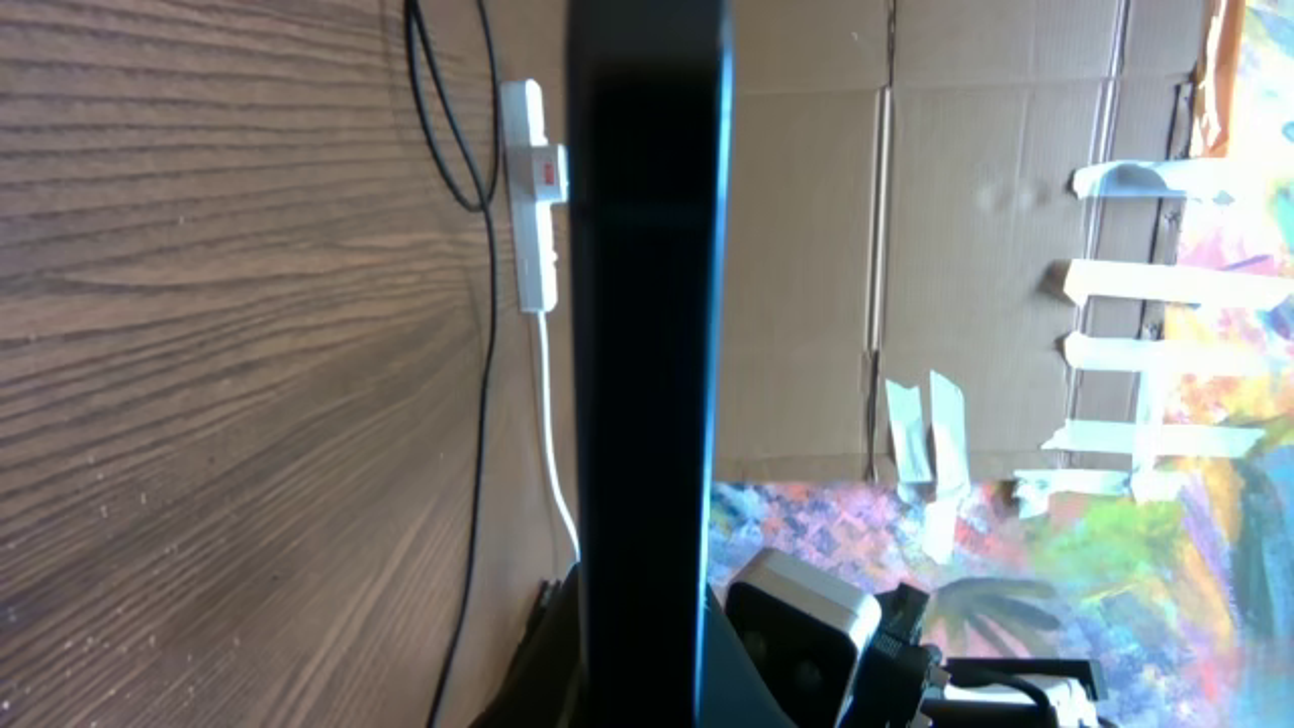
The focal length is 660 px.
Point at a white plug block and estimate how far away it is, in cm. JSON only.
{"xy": [536, 158], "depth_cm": 57.3}
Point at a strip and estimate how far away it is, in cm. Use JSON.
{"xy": [1175, 284], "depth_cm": 96.1}
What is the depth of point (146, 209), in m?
0.19
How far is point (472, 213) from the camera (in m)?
0.48
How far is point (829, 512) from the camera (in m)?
1.09
